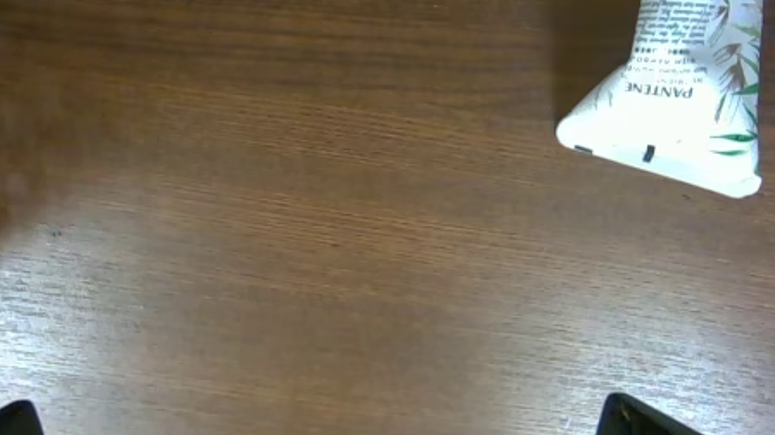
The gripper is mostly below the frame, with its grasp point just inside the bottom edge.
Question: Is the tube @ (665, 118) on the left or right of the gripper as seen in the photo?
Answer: right

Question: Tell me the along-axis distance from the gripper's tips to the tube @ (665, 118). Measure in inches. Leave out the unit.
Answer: 5.2

